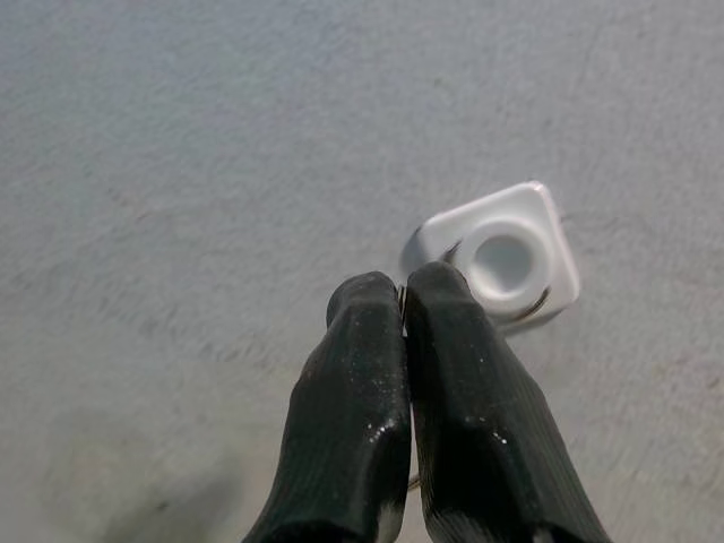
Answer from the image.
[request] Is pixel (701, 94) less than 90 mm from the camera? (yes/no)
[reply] no
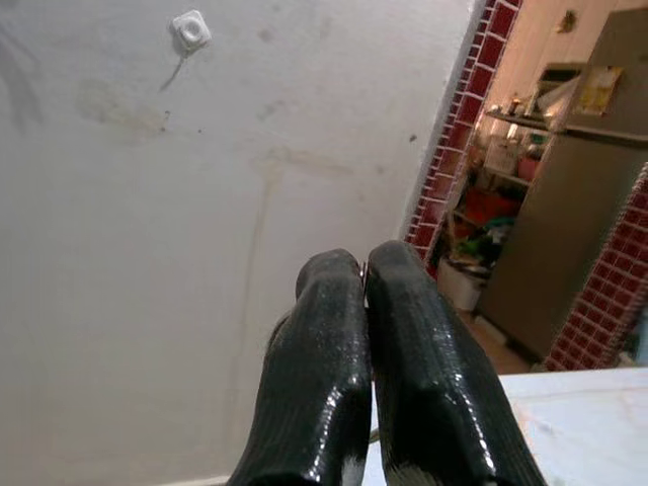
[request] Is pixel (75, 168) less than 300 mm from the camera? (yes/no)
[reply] no
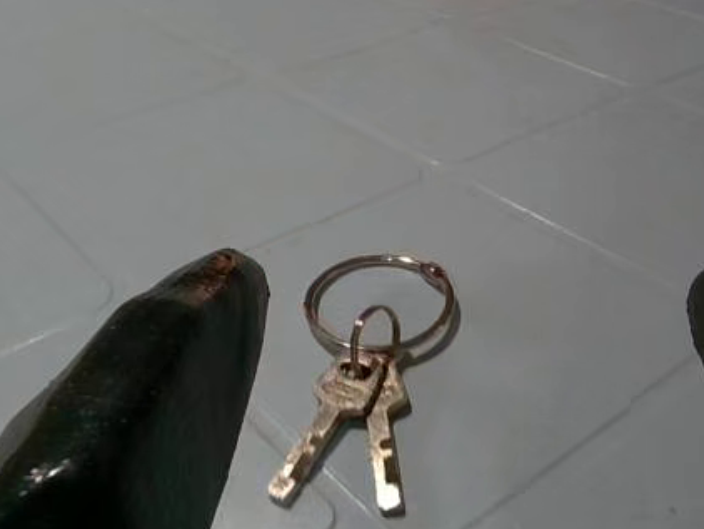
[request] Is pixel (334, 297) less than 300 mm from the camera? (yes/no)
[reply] yes
